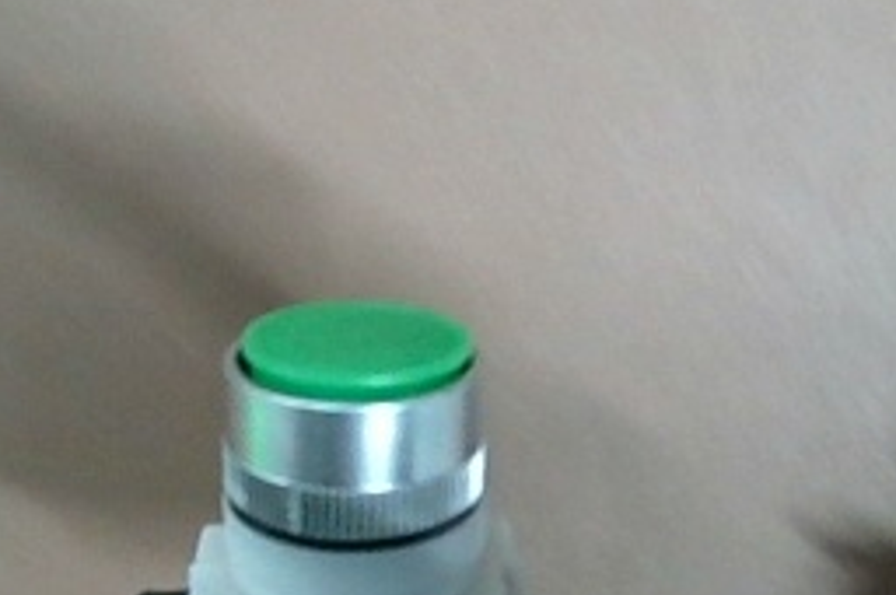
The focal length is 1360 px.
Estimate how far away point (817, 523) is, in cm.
21.0
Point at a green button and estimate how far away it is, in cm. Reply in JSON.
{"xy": [330, 351], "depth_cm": 13.8}
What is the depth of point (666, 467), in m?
0.206
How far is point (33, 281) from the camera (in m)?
0.196
